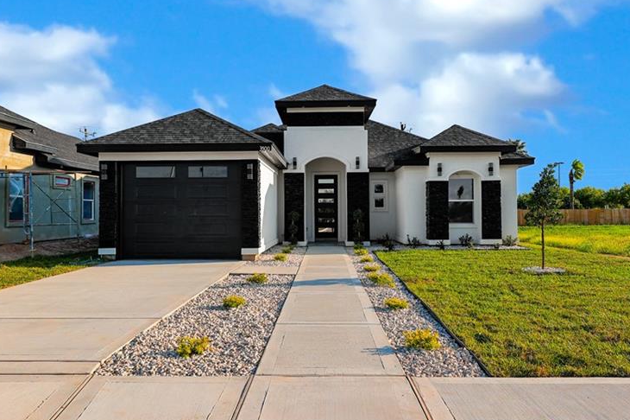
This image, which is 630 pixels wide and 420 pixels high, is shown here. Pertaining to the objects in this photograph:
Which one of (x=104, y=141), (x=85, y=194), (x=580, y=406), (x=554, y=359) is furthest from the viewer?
(x=85, y=194)

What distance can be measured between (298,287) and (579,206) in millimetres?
56247

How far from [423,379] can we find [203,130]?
10.6 meters

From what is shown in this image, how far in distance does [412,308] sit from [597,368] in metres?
2.92

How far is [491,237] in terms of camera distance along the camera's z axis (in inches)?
652

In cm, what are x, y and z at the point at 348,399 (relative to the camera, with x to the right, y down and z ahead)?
(27, 152, 368)

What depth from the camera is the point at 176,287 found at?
28.2ft

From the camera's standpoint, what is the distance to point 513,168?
677 inches

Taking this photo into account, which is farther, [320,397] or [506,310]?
[506,310]

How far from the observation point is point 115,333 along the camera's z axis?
5480mm

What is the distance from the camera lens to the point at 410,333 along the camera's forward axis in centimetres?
525

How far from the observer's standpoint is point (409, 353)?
483 cm

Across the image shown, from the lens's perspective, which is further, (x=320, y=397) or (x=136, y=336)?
(x=136, y=336)

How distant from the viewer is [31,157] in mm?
16304

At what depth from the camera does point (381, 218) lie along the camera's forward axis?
1848 centimetres

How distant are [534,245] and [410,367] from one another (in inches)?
609

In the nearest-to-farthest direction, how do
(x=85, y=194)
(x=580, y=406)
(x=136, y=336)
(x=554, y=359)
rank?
1. (x=580, y=406)
2. (x=554, y=359)
3. (x=136, y=336)
4. (x=85, y=194)

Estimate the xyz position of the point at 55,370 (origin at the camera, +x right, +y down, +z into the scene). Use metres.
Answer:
(-2.41, 1.49, 4.28)

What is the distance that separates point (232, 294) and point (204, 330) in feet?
7.63

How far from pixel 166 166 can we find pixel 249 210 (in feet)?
8.81

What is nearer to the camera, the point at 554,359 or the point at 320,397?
the point at 320,397

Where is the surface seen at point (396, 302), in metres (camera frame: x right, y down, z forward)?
(1.22, 1.38, 6.80)

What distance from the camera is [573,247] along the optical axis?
55.2ft
